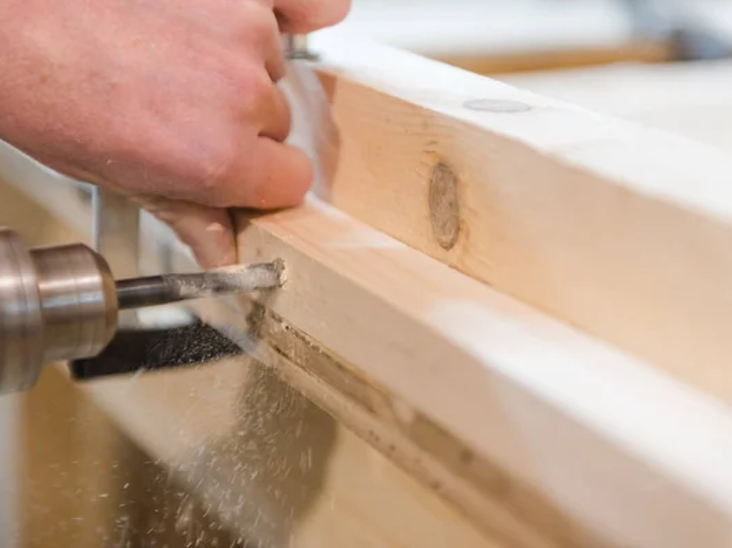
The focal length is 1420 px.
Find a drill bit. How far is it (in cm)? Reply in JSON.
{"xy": [198, 284], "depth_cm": 44.5}
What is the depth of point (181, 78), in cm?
43.9
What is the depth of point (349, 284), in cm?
41.5
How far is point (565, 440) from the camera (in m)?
0.346
